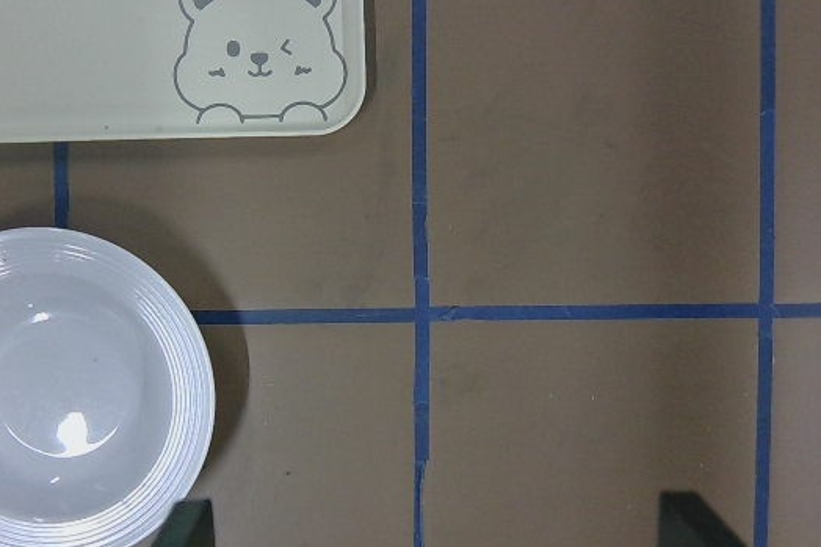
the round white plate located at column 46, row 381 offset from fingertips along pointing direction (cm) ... 32.8
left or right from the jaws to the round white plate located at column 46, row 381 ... left
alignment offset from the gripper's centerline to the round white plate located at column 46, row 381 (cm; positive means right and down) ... -23.8, 6.9
